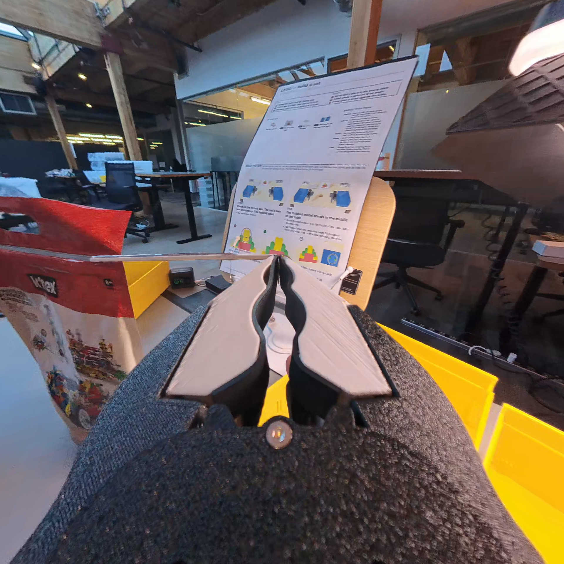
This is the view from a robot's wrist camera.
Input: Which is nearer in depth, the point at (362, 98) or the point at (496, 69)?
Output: Going with the point at (362, 98).
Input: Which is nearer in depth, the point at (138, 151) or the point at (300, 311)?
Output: Going with the point at (300, 311).
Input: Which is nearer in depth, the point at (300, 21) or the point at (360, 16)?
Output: Going with the point at (360, 16).
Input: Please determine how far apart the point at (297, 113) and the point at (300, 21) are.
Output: Somewhere around 14.5 ft.
